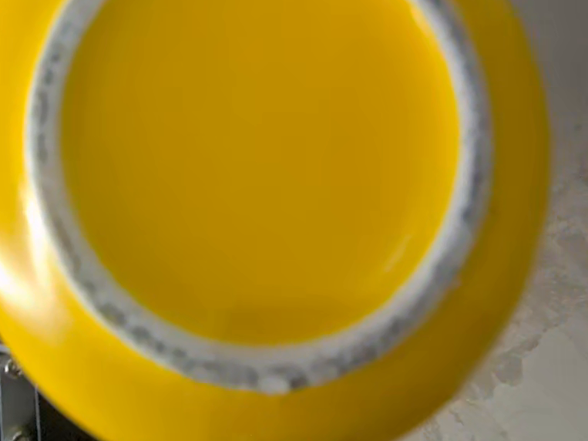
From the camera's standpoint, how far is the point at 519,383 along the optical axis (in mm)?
388

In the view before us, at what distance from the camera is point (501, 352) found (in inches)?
15.92

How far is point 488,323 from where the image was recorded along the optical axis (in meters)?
0.071

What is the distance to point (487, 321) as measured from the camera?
0.071 metres

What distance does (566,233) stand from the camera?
405 mm
